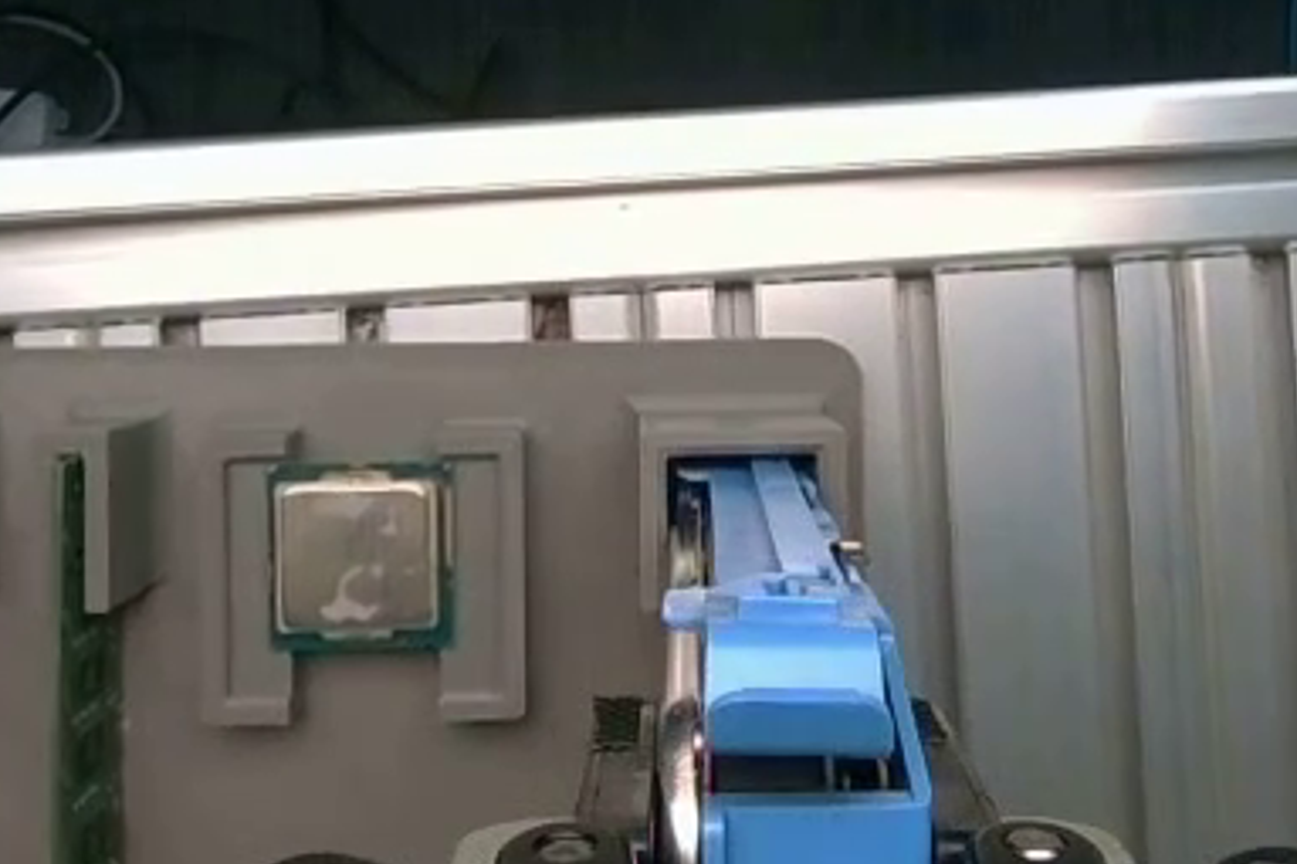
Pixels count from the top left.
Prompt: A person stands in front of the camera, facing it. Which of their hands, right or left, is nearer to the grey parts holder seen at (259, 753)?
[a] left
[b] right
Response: b

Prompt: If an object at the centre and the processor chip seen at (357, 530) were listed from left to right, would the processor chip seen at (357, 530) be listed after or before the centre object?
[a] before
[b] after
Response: a

